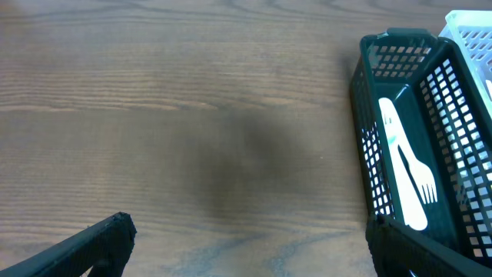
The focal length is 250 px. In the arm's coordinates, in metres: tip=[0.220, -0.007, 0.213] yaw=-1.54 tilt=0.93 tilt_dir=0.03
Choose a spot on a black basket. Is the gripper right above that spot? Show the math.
Black basket: at (412, 72)
Going straight down, the gripper lands at: (245, 253)
Error right in the image ≈ 0.251 m
Error up in the image ≈ 0.250 m
Image right, in the arm's axes = (cos(yaw), sin(yaw)) = (cos(-1.54), sin(-1.54)) = (0.031, -1.000)
Image up, in the arm's axes = (-sin(yaw), cos(yaw)) = (1.000, 0.031)
Move = error right · image right + error up · image up = 0.251 · (0.031, -1.000) + 0.250 · (1.000, 0.031) = (0.258, -0.243) m
New position = tip + move = (0.220, -0.007) + (0.258, -0.243) = (0.478, -0.250) m
Distance to move = √(0.258² + (-0.243)²) = 0.354 m
Lined up (within 0.02 m)? 0.354 ≥ 0.02, so no
